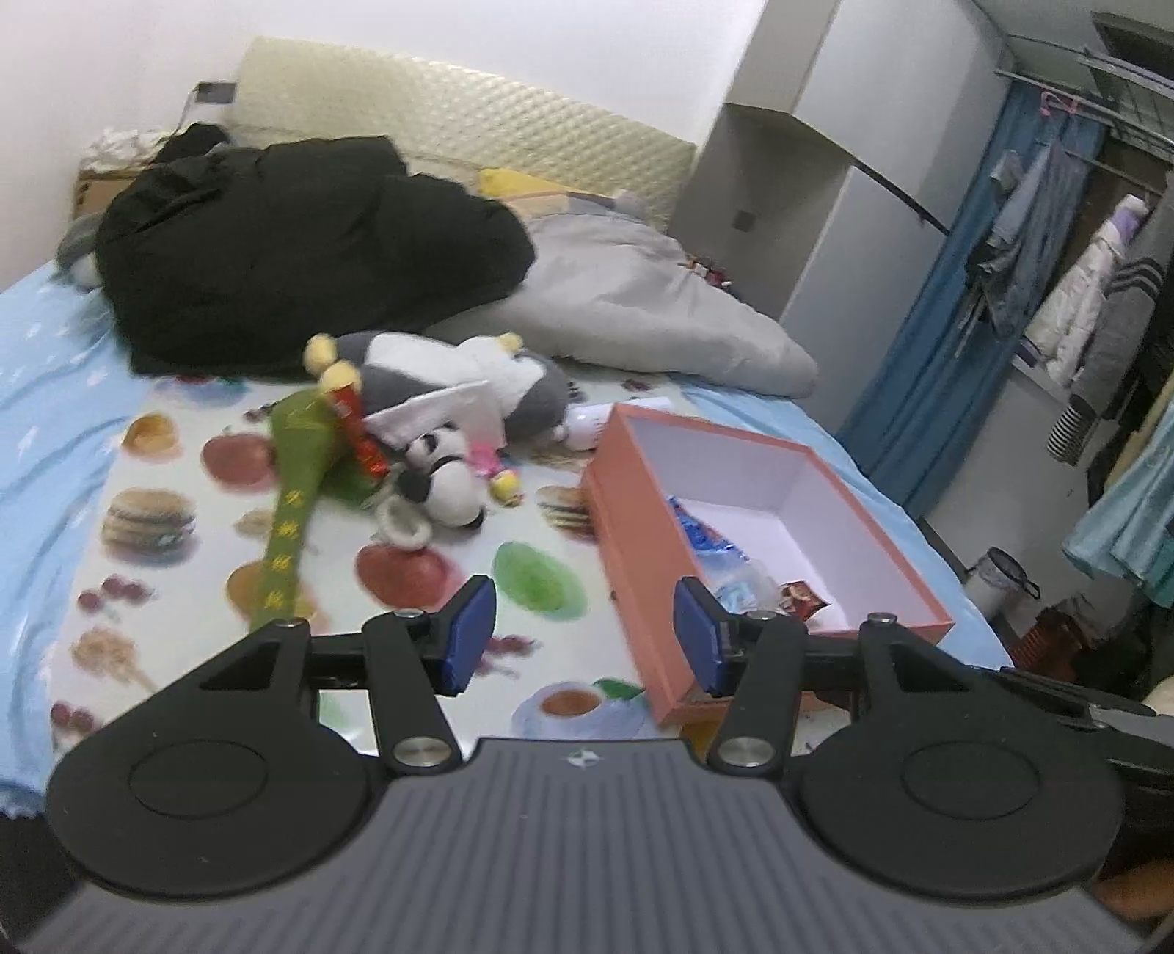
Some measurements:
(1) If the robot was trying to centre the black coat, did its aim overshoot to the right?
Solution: yes
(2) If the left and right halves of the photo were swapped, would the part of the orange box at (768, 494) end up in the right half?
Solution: no
